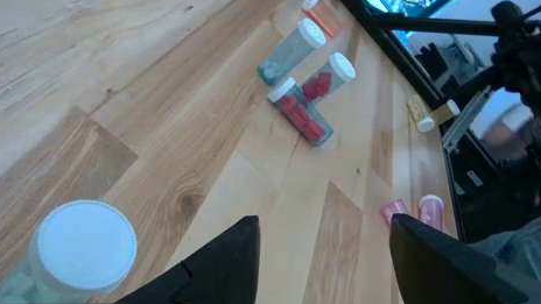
Prompt: Report the distance the white cap seen at (311, 33) lies ahead of the fingertips along the gripper's heading. Give it in centimetres. Use a full sentence.
Response: Depth-wise, along the approach, the white cap seen at (311, 33) lies in front of the fingers by 22.8cm.

